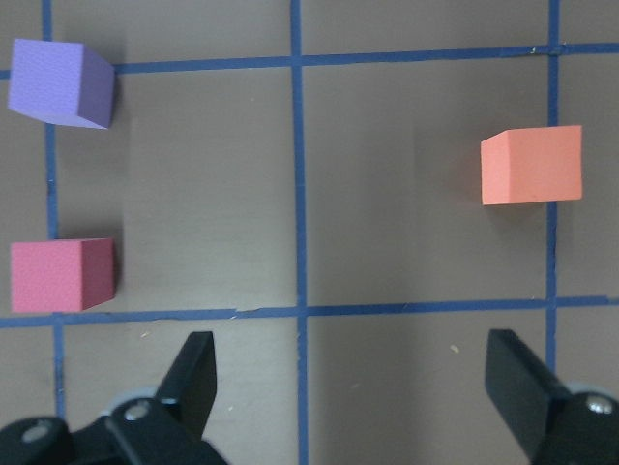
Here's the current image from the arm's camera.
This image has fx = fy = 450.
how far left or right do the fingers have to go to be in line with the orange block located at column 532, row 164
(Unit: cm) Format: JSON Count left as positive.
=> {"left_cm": -16.1}
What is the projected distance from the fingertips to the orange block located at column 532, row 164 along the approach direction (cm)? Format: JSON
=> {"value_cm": 23.4}
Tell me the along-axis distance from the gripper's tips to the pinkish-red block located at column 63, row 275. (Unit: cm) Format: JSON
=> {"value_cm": 21.4}
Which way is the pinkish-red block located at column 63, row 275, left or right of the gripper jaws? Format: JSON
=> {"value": "left"}
